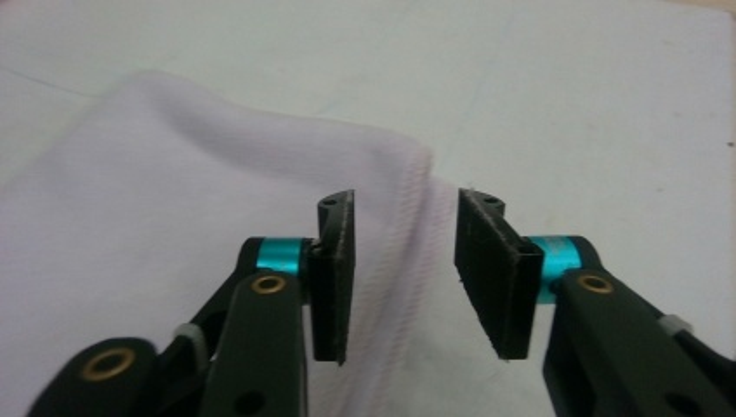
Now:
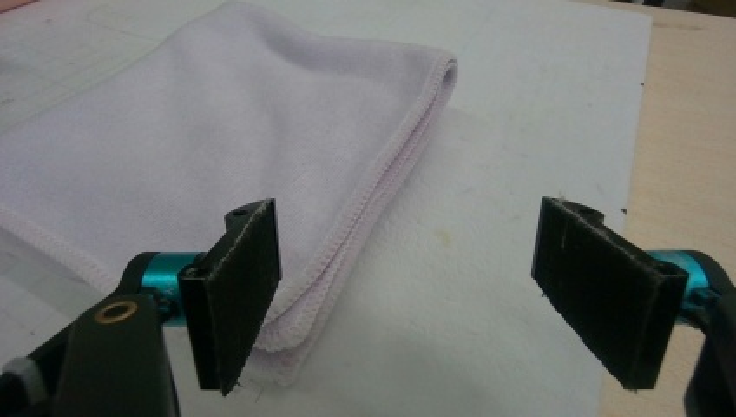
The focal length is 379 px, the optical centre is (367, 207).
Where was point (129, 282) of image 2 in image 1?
on the gripper
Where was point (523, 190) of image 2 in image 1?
hidden
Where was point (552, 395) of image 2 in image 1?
out of view
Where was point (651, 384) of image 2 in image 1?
on the gripper
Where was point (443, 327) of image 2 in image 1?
out of view
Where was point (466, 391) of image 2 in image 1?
out of view
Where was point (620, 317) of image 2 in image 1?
on the gripper
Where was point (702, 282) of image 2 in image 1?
on the gripper
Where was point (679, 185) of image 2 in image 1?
out of view
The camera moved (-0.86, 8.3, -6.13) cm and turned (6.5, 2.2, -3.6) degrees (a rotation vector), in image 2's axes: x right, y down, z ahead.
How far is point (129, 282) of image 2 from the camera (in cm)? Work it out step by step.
In image 1: it moves with the camera, so can't triangulate
Depth ≈ 7.5 cm
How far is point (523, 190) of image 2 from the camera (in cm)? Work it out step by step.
In image 1: hidden, so can't triangulate
Depth ≈ 19.0 cm
